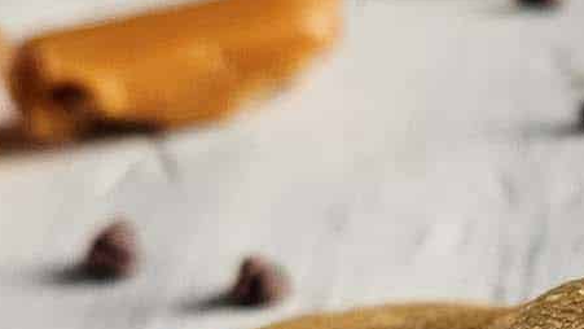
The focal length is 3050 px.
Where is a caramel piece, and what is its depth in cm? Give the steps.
Location: (176, 61)
Edges: (18, 102), (338, 12)
Size in the image = sqrt((338 - 18)^2 + (102 - 12)^2) = 332 px
Actual size: about 3.6 cm
Distance from the camera = focal length * actual size / size in the image = 3050 * 3.6 / 332 = 33.1 cm
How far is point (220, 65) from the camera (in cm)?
33.1
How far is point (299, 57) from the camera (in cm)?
33.7
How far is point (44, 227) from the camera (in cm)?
31.7
